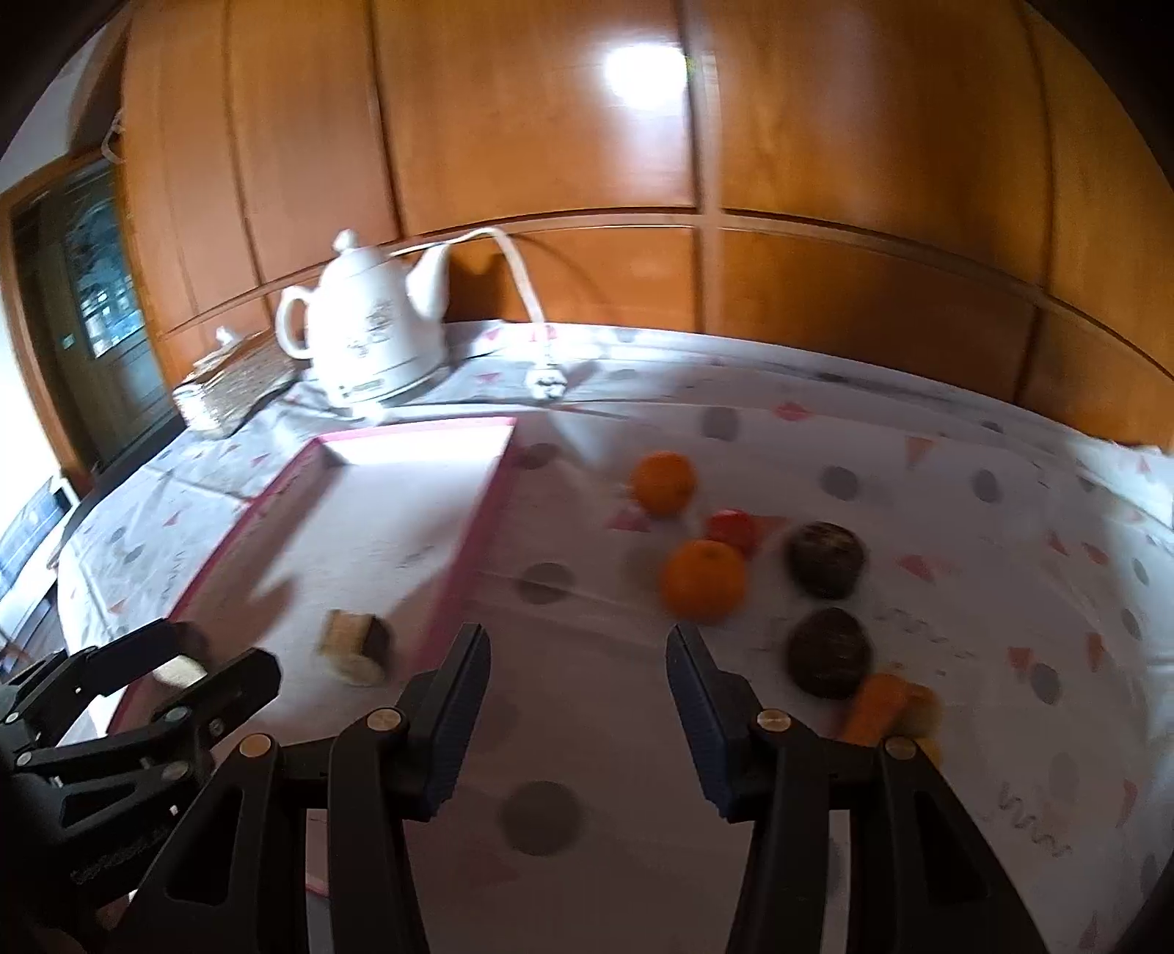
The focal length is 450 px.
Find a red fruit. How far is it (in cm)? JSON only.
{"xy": [731, 529], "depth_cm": 22.8}
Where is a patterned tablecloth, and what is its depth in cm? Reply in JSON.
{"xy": [843, 439], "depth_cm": 28.9}
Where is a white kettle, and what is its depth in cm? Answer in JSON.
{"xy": [366, 330], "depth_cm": 38.3}
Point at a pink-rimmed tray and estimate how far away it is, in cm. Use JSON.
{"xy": [469, 557], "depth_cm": 22.9}
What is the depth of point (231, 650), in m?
0.202
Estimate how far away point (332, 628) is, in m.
0.177
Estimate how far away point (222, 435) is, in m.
0.476
